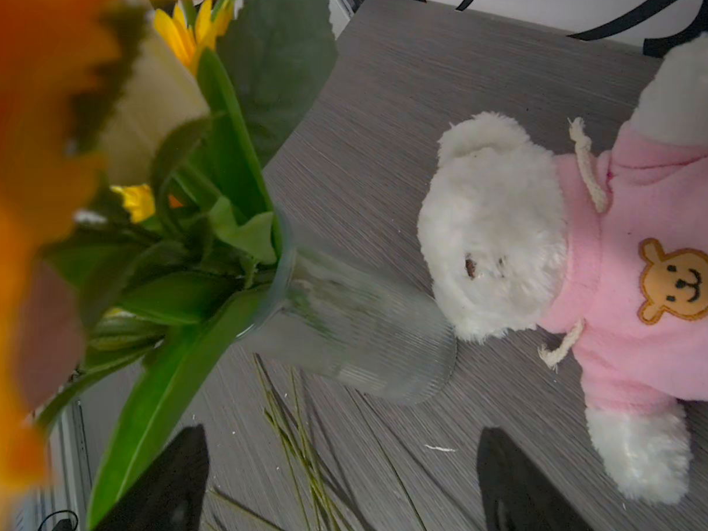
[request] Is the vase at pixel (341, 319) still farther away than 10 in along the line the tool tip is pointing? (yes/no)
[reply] No.
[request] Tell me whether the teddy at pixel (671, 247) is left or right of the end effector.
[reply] right
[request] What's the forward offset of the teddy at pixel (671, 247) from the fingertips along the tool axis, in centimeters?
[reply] 9.9
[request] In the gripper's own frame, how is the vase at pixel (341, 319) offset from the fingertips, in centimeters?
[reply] left: 1.1, then down: 5.0, then forward: 10.4
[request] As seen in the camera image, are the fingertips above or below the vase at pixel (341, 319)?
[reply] Below.
